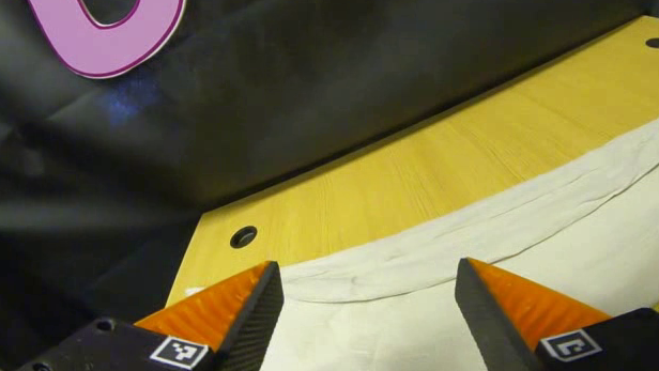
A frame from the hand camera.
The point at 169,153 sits 0.524 metres from the camera.
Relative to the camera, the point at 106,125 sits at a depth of 0.460 metres.
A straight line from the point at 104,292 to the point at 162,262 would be 0.193 metres long.
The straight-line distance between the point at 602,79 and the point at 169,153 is 0.731 metres.
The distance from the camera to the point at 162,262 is 0.641 metres.
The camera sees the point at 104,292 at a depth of 0.618 metres.
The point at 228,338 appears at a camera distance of 0.096 metres.
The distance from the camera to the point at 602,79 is 0.401 metres.
